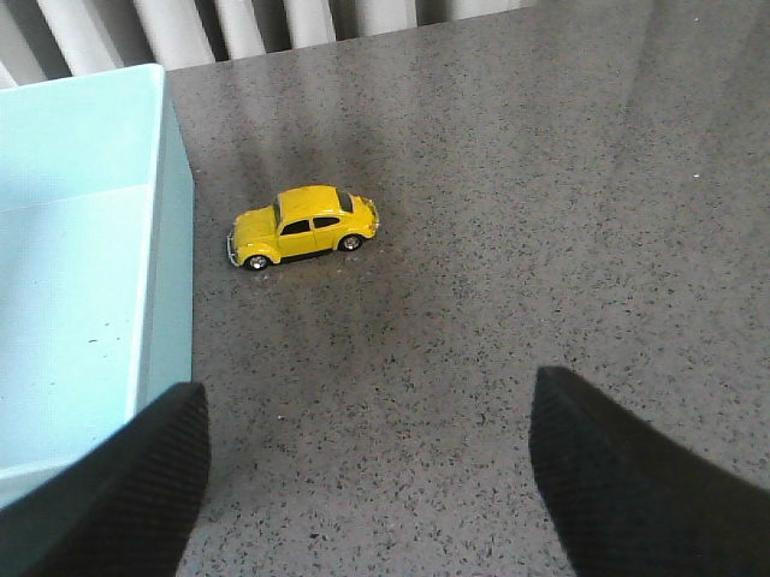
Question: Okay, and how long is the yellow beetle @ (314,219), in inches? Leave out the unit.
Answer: 4.4

